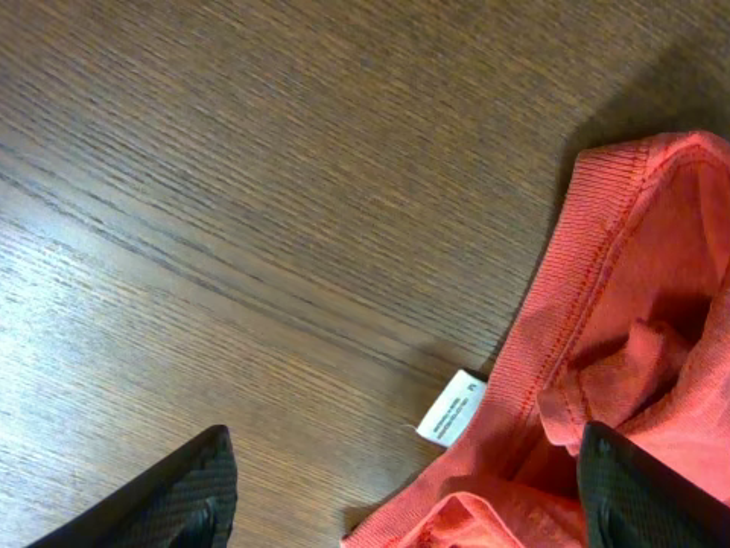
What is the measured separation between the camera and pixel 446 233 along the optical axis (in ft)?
0.52

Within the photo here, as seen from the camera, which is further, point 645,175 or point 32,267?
point 32,267

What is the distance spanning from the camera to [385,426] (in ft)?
0.63

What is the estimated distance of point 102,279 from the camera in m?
0.18

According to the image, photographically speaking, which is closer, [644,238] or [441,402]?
[644,238]

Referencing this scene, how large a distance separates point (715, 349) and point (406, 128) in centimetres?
10.2

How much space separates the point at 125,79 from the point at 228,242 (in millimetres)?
56

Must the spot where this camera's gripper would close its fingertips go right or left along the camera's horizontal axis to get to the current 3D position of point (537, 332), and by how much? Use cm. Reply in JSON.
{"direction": "right", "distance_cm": 5.1}

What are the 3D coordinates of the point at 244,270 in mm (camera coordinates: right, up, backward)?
(-41, 1, -173)

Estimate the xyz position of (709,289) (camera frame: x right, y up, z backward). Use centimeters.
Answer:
(10.1, -0.5, -13.5)

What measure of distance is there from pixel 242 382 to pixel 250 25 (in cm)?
12.3

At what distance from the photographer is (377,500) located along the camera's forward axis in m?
0.21

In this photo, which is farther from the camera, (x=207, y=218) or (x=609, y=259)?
(x=207, y=218)

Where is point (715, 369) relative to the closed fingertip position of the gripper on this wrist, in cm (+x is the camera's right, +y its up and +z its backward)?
(7.9, 1.0, -1.9)

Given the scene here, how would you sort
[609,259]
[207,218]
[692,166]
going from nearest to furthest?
[692,166] < [609,259] < [207,218]

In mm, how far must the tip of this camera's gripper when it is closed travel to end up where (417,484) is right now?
118

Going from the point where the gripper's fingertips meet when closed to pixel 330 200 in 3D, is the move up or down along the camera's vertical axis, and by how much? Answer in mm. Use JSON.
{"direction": "up", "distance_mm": 57}

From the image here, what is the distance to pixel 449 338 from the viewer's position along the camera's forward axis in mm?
173

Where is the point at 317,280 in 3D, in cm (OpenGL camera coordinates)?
(-1.6, -0.2, -17.1)

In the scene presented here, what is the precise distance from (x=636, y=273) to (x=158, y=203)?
15.3 cm

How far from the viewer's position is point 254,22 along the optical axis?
14.2 cm

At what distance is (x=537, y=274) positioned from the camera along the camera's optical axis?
158 millimetres

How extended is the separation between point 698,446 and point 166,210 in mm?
177

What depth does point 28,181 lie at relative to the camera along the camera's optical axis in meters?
0.17

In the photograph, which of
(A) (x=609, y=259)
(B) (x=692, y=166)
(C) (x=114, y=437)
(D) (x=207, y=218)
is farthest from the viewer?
(C) (x=114, y=437)

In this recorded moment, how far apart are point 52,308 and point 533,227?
0.17m

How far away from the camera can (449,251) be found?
0.529ft
